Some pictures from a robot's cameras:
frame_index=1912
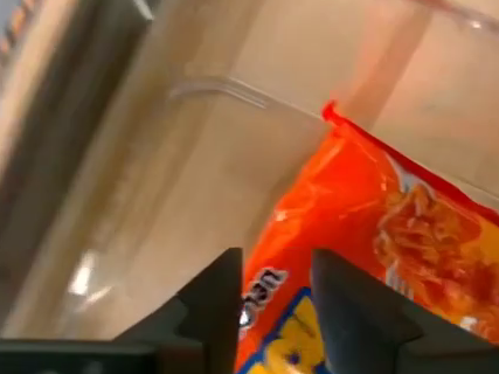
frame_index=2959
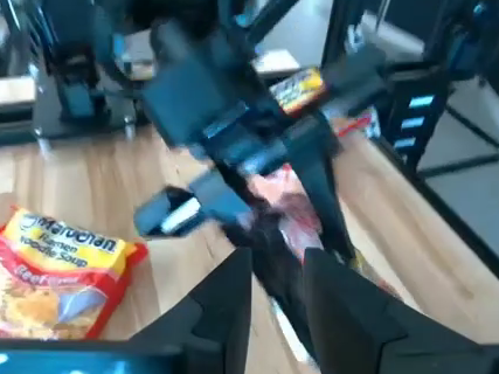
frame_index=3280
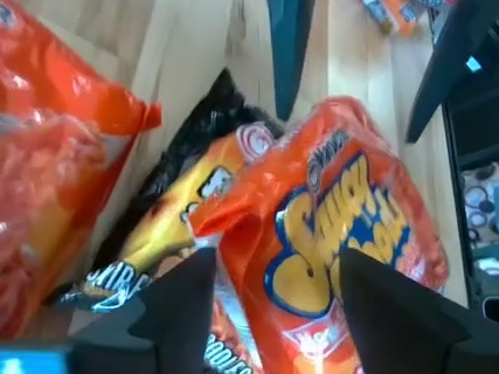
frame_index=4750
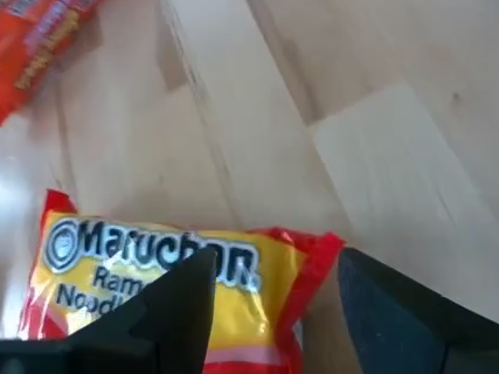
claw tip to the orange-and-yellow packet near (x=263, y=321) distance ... 19 millimetres.
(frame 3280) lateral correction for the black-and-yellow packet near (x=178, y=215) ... 33 millimetres to the left.
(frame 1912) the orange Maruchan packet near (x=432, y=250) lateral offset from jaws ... 44 millimetres to the right.
